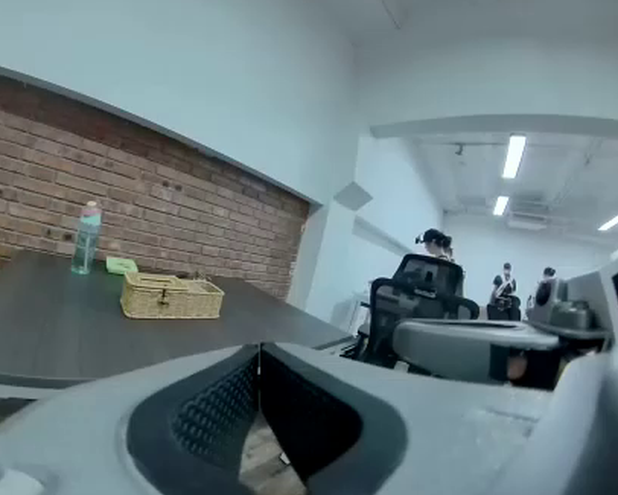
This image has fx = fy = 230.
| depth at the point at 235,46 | 38 inches |
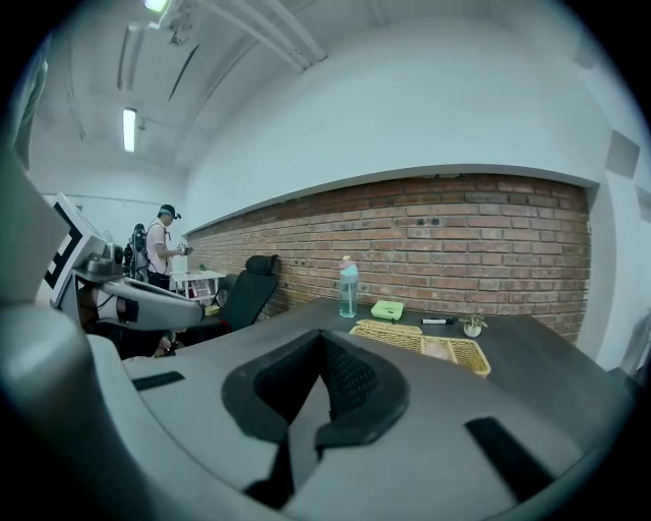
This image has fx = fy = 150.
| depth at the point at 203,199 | 77 inches |
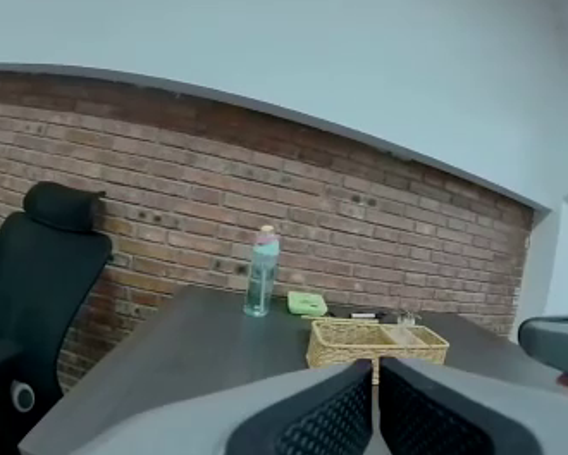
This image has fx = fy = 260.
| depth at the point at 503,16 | 35 inches |
